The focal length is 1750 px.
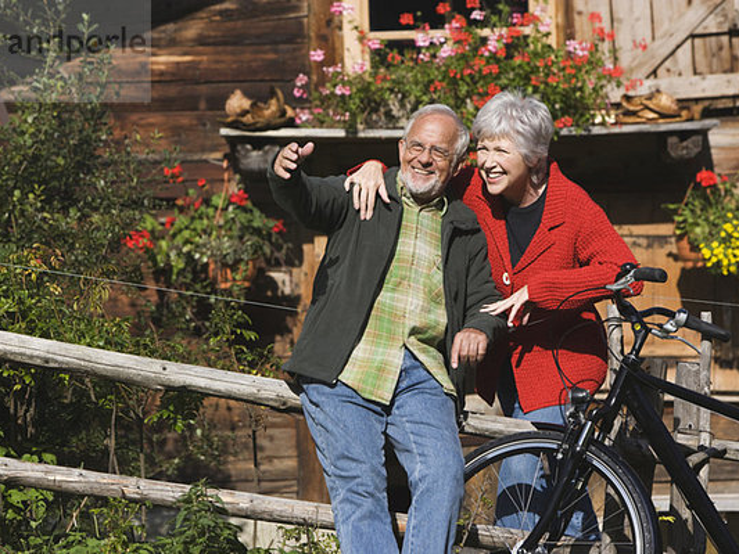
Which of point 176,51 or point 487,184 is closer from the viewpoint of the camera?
point 487,184

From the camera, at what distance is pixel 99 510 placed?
23.9ft

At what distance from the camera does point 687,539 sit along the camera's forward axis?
776cm

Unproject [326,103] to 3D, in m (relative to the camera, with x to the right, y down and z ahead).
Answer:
(-0.31, -1.26, 12.64)

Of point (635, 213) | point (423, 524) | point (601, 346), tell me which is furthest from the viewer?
point (635, 213)

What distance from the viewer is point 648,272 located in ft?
19.5

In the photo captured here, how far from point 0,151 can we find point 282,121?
6.37 ft

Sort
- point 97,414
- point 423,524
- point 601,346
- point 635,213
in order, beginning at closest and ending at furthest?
point 423,524
point 601,346
point 97,414
point 635,213

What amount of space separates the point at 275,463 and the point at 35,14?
3.78 meters

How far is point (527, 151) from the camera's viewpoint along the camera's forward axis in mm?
6465

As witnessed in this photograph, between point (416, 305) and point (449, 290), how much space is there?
164mm

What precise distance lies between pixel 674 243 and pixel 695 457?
5.48 meters

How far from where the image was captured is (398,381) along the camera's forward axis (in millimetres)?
5966

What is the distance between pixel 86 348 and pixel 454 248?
1.63 meters

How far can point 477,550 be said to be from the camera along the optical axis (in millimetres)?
6929

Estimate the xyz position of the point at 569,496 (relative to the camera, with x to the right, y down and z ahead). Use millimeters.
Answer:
(701, 772, 6161)

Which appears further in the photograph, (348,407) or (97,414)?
(97,414)

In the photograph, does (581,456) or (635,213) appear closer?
(581,456)

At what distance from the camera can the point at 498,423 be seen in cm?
700

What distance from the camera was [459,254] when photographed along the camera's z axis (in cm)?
626

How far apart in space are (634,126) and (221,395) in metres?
5.79

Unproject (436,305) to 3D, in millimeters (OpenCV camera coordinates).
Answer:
(234, 100, 6150)

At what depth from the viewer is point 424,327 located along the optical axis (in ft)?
19.8
